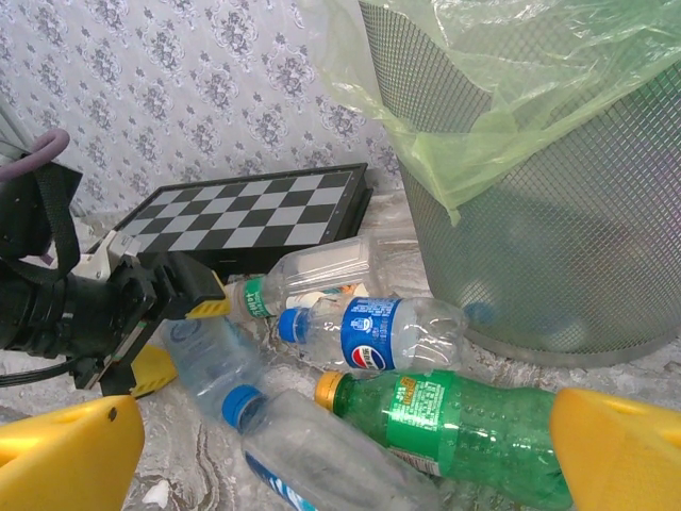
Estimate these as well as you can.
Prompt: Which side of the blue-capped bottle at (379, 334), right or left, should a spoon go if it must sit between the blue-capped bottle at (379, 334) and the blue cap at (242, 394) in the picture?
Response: left

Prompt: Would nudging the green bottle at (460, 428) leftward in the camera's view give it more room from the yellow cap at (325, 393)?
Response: no

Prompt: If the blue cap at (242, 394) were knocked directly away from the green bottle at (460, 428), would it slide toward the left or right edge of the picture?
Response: left

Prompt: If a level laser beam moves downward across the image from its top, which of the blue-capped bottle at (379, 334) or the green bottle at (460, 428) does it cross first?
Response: the blue-capped bottle

